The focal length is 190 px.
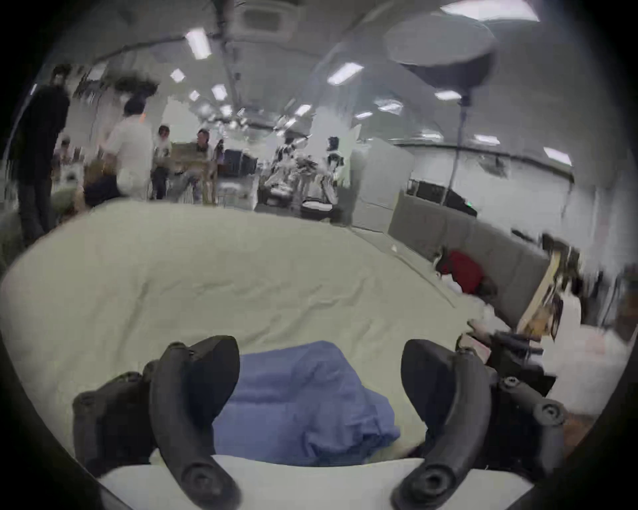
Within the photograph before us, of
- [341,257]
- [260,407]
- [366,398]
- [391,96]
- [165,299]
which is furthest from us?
[391,96]

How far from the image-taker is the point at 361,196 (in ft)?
10.694

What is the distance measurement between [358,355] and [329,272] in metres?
0.327

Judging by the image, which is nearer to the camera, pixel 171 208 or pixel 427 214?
pixel 171 208

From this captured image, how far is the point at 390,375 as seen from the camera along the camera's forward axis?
11.34 inches

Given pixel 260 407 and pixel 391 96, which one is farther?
pixel 391 96

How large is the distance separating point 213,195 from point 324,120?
4.951m

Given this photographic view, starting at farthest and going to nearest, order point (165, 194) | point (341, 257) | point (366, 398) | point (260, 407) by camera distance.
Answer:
point (165, 194) > point (341, 257) > point (366, 398) > point (260, 407)

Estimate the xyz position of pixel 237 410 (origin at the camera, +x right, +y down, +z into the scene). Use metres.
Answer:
(-0.101, 0.191, 0.167)

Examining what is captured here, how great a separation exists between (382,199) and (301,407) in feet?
11.804

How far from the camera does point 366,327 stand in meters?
0.405

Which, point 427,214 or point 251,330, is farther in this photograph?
point 427,214

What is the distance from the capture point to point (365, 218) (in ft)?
11.301

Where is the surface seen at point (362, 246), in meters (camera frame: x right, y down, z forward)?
(0.238, -0.051, 1.035)

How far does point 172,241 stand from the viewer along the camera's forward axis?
1.644 ft

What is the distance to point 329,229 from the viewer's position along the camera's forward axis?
1.228 metres

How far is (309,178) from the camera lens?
3.686 meters

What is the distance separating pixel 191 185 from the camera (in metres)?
2.104

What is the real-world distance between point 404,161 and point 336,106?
12.498 feet

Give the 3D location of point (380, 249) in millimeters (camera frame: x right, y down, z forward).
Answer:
(360, -36, 1073)

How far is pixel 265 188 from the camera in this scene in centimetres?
355.7

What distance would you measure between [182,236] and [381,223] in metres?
3.488

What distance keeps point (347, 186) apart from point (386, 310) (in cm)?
353.4
